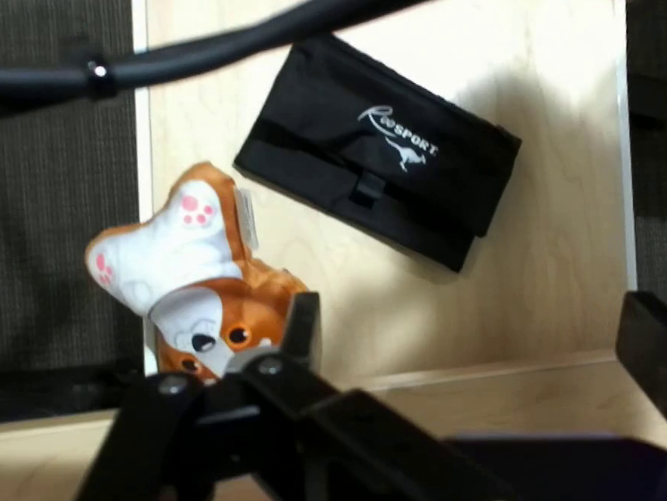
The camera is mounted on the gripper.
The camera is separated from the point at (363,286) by 15 inches.
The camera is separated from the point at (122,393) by 33 inches.
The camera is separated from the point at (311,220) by 14 inches.
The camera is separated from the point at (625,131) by 16 inches.
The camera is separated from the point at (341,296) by 15 inches.
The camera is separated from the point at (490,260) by 15 inches.
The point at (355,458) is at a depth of 3 inches.
